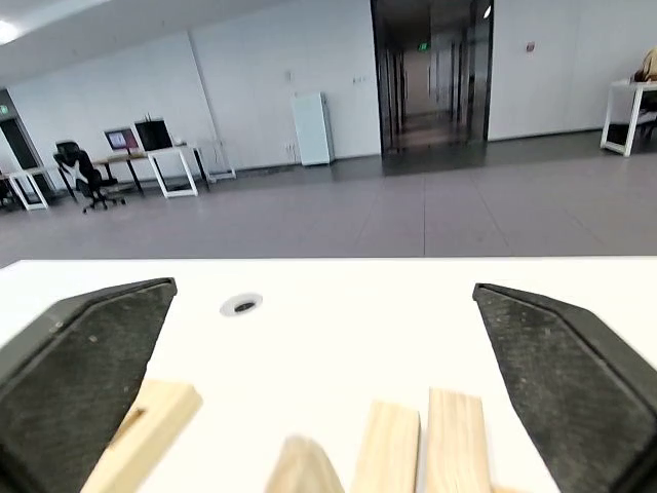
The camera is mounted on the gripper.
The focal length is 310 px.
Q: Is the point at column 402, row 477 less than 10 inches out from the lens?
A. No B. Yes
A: B
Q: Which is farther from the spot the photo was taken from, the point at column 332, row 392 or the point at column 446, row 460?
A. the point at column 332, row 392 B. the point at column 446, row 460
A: A
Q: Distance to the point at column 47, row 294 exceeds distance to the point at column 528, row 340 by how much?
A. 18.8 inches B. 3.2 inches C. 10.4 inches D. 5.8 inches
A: A
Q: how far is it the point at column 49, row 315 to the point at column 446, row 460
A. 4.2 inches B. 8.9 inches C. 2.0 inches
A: B
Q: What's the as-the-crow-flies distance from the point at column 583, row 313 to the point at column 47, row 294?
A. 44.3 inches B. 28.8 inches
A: B
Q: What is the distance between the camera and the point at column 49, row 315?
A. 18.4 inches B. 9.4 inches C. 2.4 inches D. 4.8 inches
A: C
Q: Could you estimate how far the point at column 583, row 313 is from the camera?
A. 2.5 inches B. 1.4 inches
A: A
